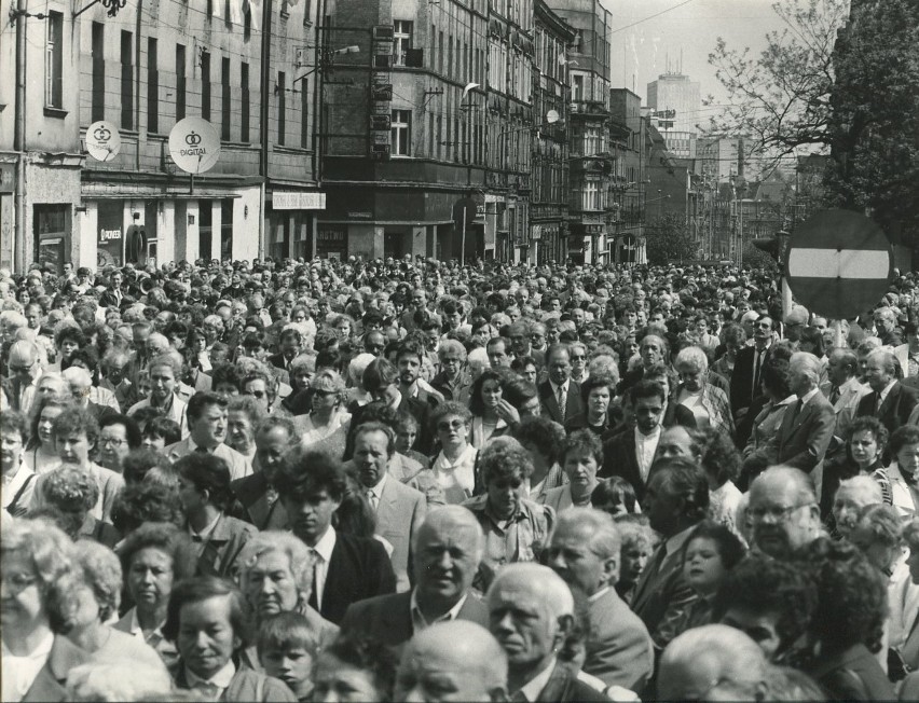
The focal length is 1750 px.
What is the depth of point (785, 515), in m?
6.82
